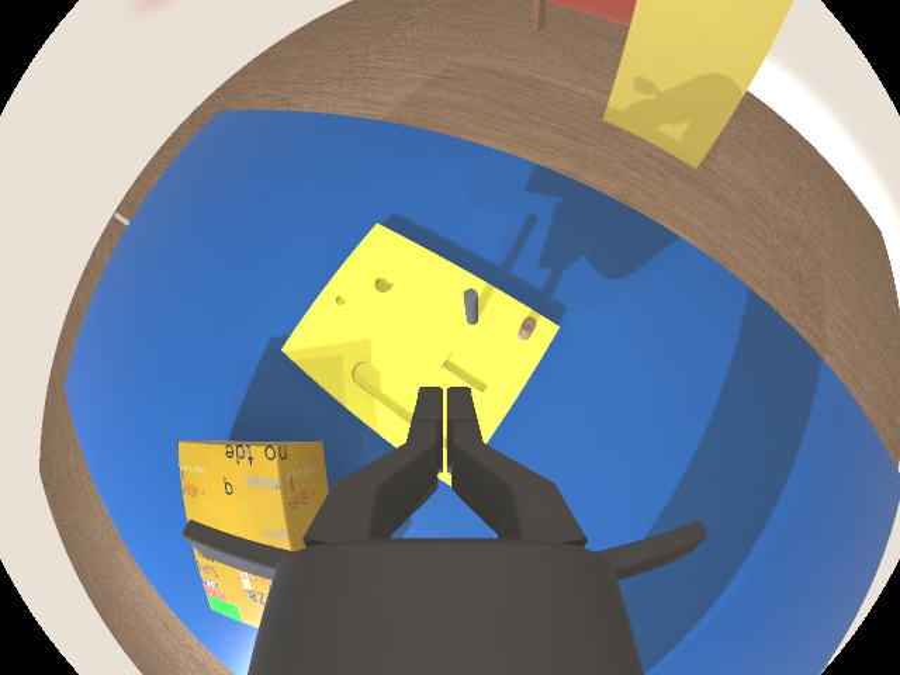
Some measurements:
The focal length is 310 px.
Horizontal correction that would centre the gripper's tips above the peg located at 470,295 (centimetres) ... 5.6
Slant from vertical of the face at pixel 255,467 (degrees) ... 90
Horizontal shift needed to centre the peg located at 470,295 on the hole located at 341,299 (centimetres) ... 8.4
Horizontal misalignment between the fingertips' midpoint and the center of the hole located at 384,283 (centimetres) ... 9.2
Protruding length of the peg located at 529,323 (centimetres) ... 2.2
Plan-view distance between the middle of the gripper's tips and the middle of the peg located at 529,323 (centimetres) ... 5.9
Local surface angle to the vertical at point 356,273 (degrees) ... 90
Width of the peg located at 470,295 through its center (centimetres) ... 0.7
